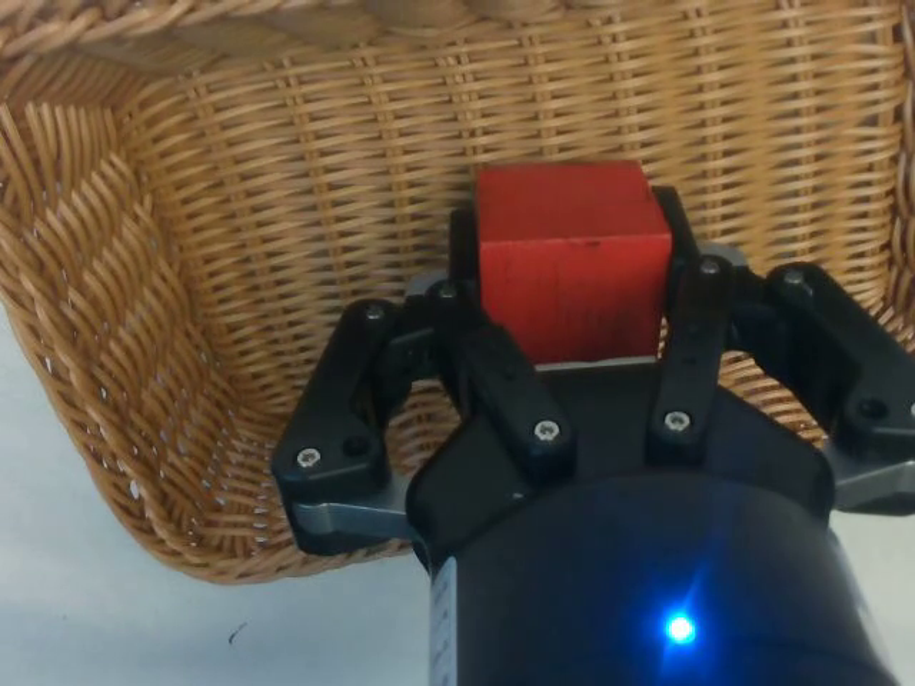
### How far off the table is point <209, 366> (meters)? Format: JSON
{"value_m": 0.016}

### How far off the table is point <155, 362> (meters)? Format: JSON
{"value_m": 0.035}

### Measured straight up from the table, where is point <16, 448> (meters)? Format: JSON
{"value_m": 0.000}

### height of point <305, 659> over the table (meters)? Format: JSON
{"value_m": 0.000}

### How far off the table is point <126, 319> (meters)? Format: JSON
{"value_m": 0.038}

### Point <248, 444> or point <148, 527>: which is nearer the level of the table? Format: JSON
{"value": "point <248, 444>"}

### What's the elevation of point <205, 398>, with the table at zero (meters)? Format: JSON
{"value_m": 0.024}

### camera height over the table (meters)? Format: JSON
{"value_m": 0.274}

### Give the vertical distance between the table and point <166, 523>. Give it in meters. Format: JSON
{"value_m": 0.064}

